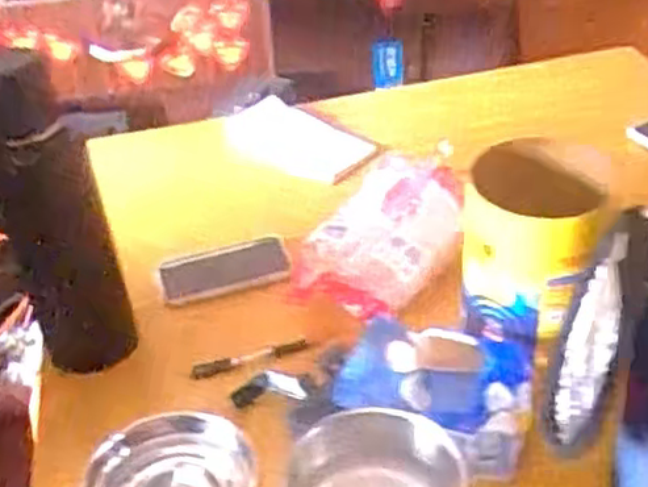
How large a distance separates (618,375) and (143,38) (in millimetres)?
1010

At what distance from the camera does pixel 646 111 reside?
1215 mm

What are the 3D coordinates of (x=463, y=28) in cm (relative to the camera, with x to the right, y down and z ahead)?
(29.5, -45.6, 189.7)

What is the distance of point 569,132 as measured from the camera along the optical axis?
4.035ft

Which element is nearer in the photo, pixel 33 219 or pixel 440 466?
pixel 440 466

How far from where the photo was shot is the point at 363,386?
2.630 ft

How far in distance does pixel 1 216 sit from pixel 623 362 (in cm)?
55.4

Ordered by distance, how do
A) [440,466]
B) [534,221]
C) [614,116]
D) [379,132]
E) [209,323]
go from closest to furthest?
[440,466], [534,221], [209,323], [614,116], [379,132]

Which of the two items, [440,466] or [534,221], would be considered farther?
[534,221]

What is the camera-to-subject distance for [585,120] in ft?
4.06

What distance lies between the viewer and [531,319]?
0.83 metres

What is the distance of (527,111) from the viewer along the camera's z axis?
1268 millimetres

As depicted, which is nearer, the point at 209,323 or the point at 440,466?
the point at 440,466

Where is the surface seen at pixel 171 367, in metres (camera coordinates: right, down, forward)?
(-0.179, 0.146, 1.039)

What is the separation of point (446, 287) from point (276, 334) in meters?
0.19

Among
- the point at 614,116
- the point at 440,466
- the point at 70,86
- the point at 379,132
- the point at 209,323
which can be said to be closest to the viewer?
the point at 440,466

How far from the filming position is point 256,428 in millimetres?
800

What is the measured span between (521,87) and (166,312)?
1.977 ft

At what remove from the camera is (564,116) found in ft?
4.11

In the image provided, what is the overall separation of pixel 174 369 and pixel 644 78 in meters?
0.76

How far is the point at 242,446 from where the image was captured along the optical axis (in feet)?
2.61

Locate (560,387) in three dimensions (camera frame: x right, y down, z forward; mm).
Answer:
(189, 115, 709)

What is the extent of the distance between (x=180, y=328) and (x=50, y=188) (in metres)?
0.28
